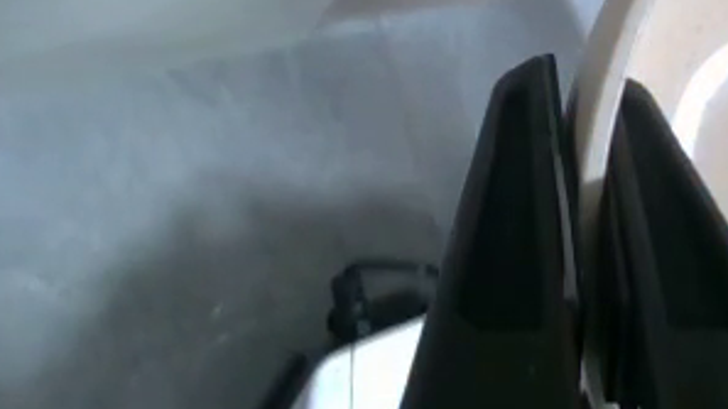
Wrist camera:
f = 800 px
In the real scene, the spot at (459, 13) and the spot at (234, 133) are separated by 11.0 inches, point to point.
In this image, the depth of the spot at (163, 91) is roughly 30.9 inches.
Of the spot at (234, 133) and the spot at (621, 177), nearest the camera position is the spot at (621, 177).
The spot at (356, 211) has a depth from the camera of 33.0 inches.
In the depth comparison of the spot at (253, 42) and the spot at (459, 13), the closer one is the spot at (253, 42).
